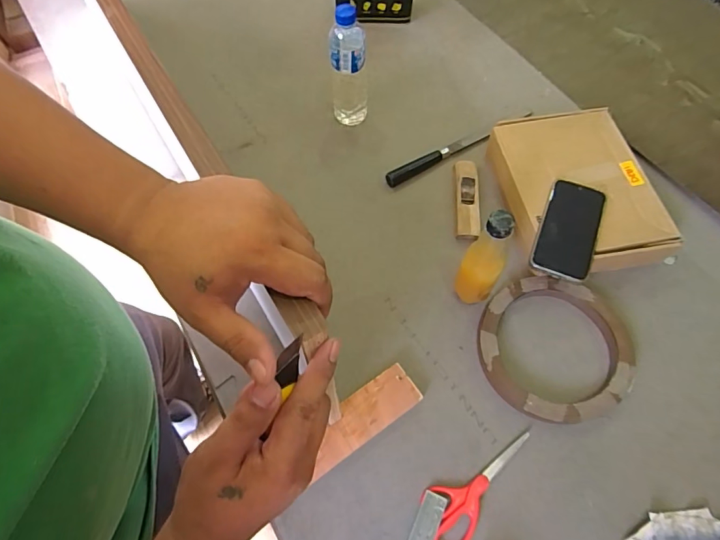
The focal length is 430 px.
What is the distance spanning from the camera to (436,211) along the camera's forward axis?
0.700 metres

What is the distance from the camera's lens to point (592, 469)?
1.781ft

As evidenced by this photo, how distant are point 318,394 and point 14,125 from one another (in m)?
0.239

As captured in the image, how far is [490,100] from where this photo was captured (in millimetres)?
810

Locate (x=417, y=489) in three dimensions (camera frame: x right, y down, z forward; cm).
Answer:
(7.1, 27.2, 53.7)

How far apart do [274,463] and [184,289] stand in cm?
11.9

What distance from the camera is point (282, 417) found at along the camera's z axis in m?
0.271

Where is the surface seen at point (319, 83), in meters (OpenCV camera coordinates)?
(-0.079, -0.361, 0.835)

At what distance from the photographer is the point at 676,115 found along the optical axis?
0.796 metres

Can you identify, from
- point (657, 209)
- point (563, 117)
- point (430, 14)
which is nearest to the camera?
point (657, 209)

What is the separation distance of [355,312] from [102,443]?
0.410 metres

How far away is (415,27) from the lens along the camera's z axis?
3.012ft

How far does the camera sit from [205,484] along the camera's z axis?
10.17 inches

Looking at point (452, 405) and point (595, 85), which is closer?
point (452, 405)

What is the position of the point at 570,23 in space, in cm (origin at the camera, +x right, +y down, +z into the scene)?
(44.2, -51.8, 91.0)

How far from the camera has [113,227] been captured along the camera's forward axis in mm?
255

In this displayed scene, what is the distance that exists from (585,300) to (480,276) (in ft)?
0.580

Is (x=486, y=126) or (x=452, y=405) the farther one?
(x=486, y=126)

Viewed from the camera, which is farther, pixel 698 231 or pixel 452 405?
pixel 698 231

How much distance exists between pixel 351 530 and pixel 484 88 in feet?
2.516

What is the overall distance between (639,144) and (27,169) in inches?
34.63

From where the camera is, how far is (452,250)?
2.207ft

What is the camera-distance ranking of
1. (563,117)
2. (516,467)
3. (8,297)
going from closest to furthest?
(8,297), (516,467), (563,117)
